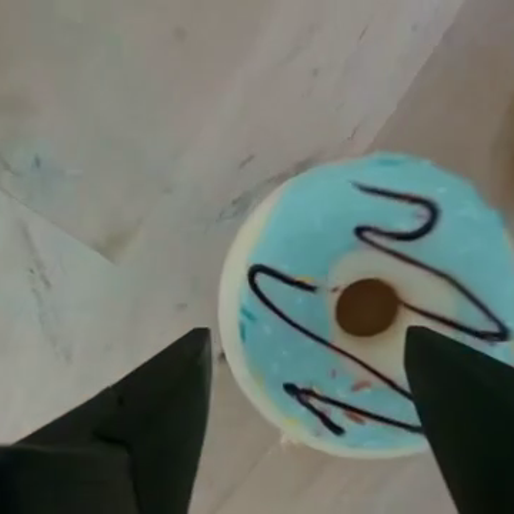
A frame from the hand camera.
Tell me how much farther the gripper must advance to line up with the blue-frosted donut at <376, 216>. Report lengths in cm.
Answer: Counting only the direction the gripper points, the blue-frosted donut at <376, 216> is ahead of the jaw tips by 1.7 cm.
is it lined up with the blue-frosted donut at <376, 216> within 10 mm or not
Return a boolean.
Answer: False
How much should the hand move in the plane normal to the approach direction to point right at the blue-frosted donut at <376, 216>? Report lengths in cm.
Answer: To line the gripper up with the blue-frosted donut at <376, 216> in its own frame, it should move 1.8 cm to the right and 2.7 cm up.
